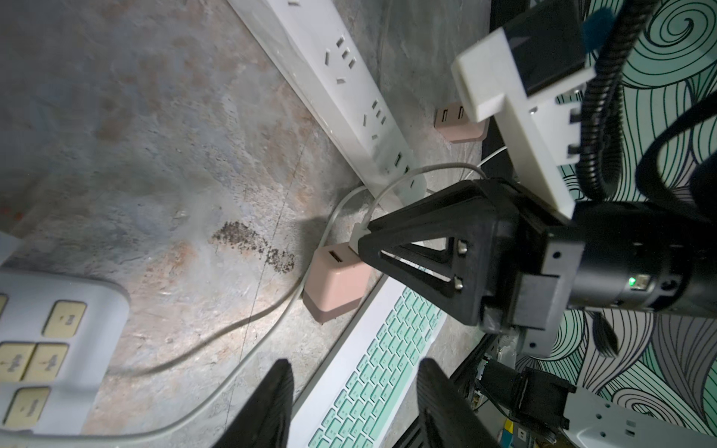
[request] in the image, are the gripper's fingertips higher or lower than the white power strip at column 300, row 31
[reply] In the image, the gripper's fingertips appear lower than the white power strip at column 300, row 31.
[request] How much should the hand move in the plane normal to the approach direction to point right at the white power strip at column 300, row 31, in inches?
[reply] Aligning the claw with the white power strip at column 300, row 31 in the gripper's own frame takes 1.1 in to the left and 4.5 in up.
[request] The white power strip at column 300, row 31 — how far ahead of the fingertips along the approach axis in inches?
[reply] The forward offset of the white power strip at column 300, row 31 from the gripper's fingertips along the tool axis is 3.8 in.
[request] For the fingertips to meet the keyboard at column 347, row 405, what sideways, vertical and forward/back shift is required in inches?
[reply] For the jaws to reach the keyboard at column 347, row 405, they need to travel 0.2 in to the left, 6.1 in down and 3.0 in forward.
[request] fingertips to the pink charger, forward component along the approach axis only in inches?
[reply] In the pointing direction, the distance still to close between the jaws and the pink charger is 2.8 in.
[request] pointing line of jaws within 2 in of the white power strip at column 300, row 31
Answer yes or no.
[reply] no
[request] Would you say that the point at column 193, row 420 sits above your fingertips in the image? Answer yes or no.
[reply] No.
